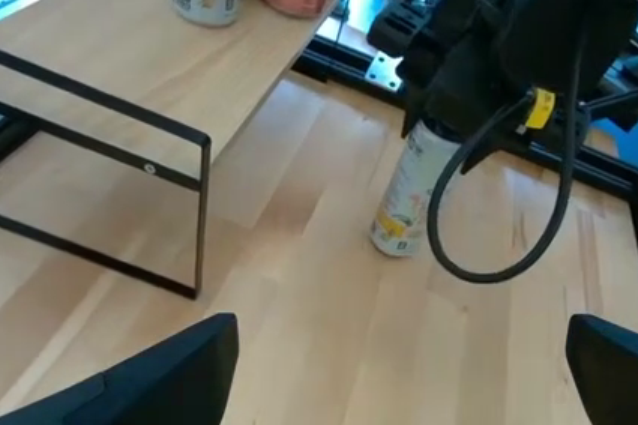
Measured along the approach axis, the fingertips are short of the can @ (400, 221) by 36.3 centimetres.
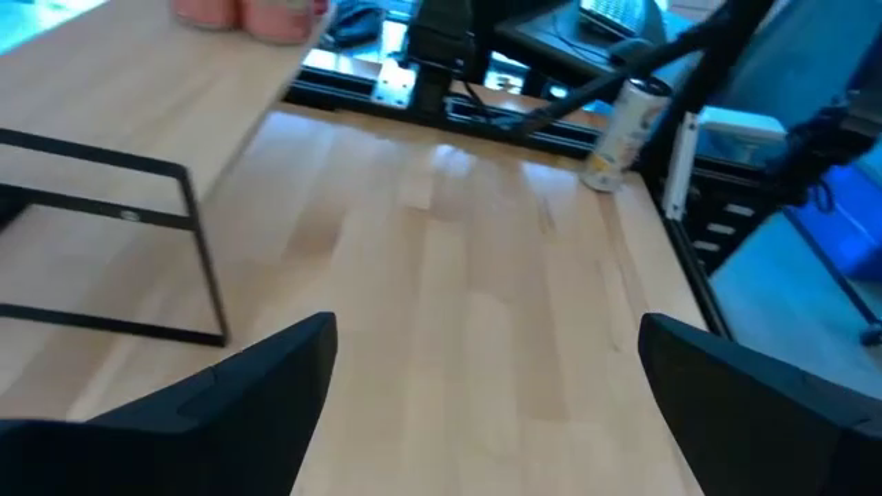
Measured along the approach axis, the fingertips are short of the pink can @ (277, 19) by 37.5 centimetres.
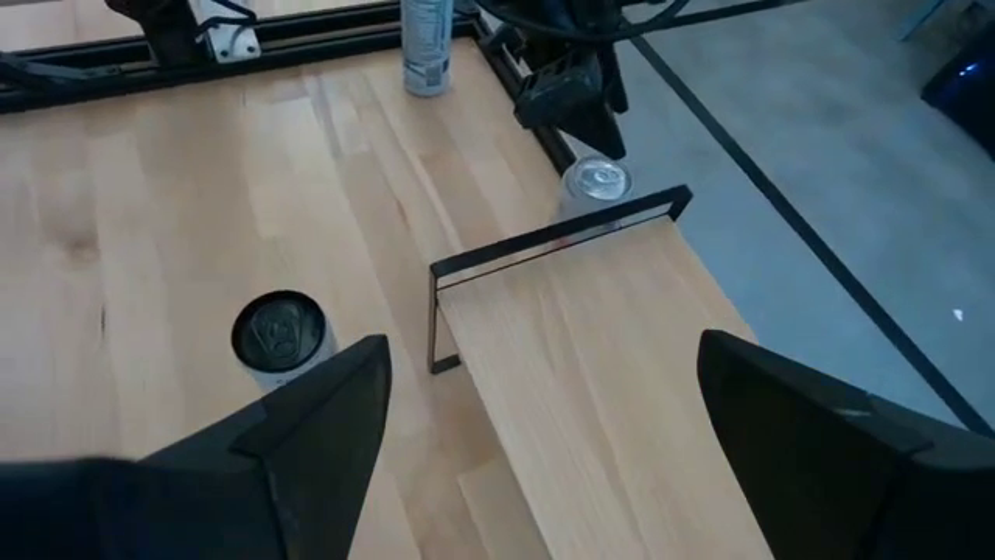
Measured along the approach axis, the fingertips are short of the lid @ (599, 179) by 34.6 centimetres.
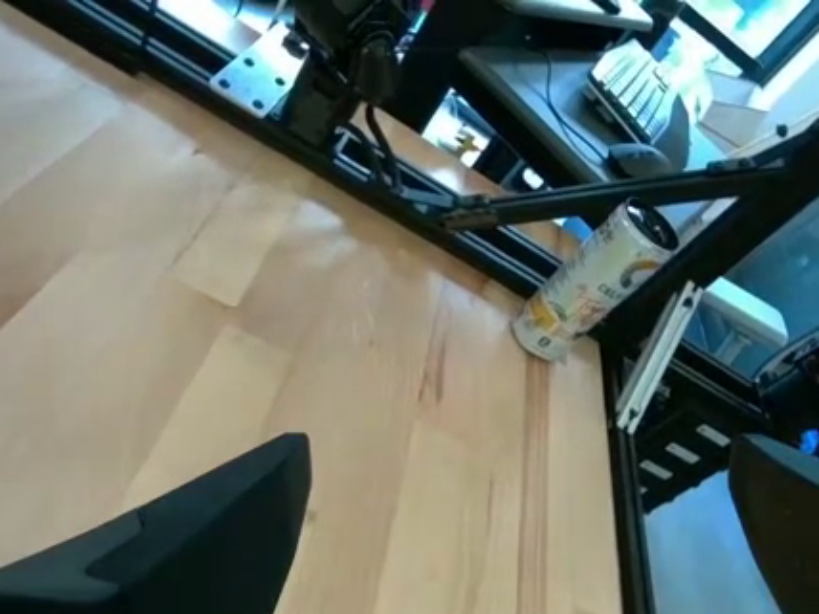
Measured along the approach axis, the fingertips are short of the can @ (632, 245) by 37.6 centimetres.
